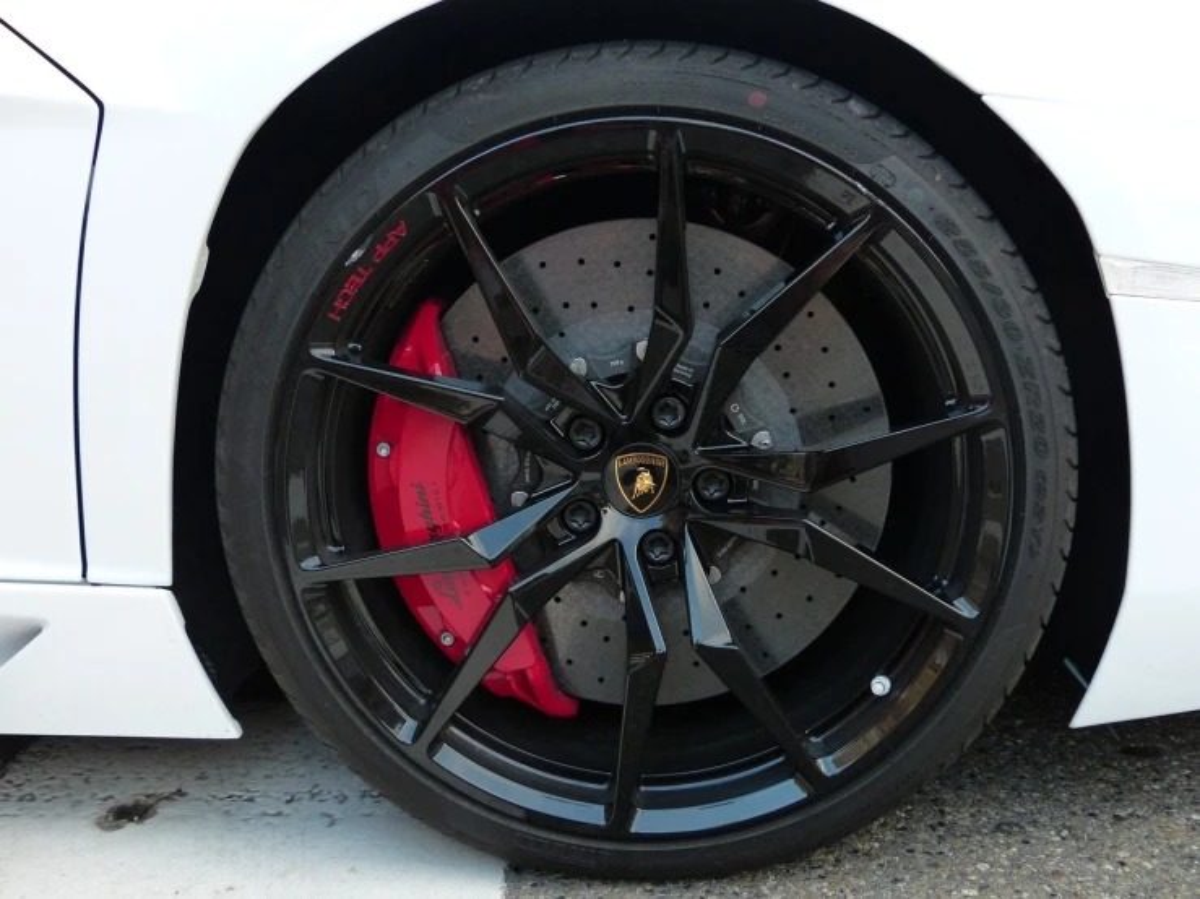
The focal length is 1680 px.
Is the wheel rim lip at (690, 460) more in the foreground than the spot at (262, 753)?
Yes.
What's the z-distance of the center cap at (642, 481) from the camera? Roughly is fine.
Approx. 1.3 meters.
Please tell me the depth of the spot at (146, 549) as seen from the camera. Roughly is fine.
Approx. 1.3 meters.
